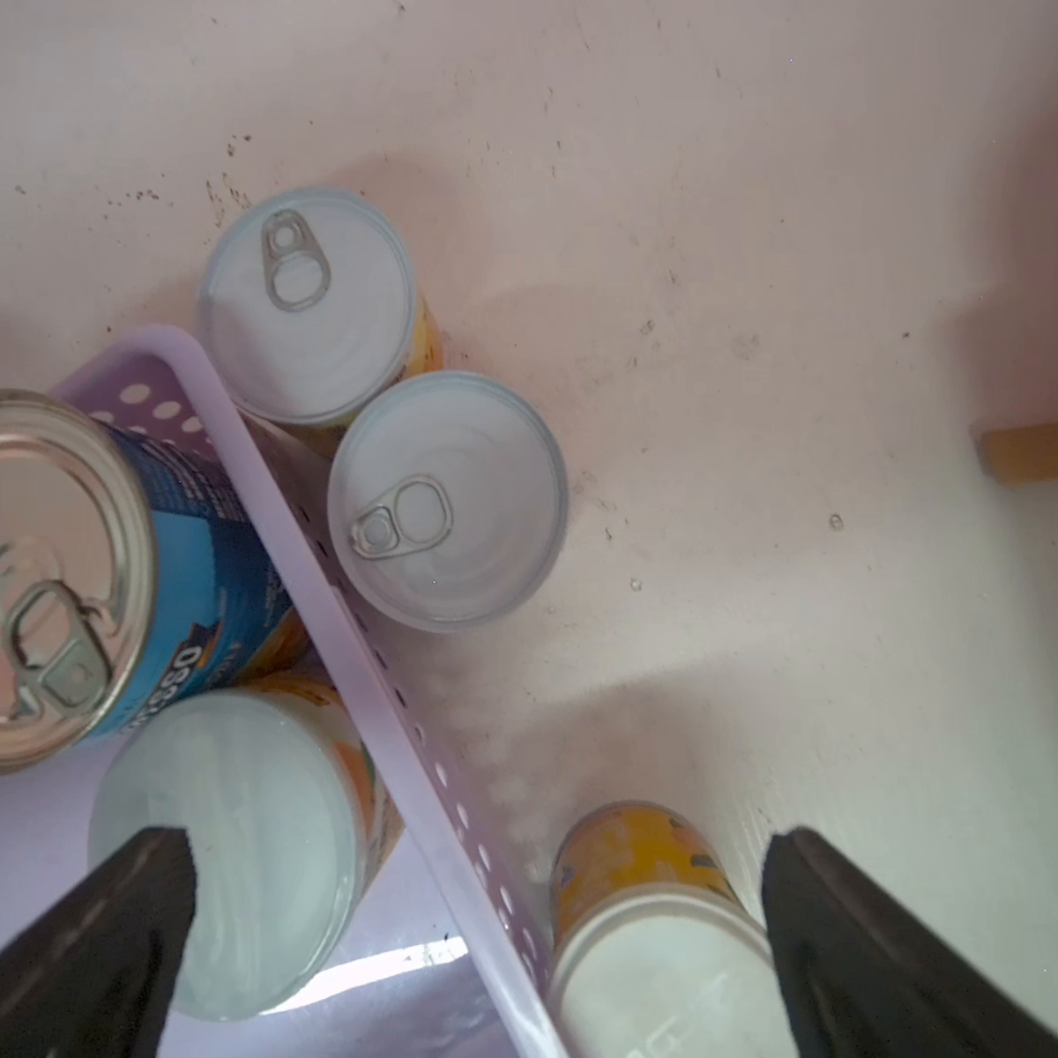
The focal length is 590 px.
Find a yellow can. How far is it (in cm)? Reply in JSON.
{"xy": [319, 328], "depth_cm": 19.5}
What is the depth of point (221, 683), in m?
0.183
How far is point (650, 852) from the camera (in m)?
0.182
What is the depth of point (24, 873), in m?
0.252
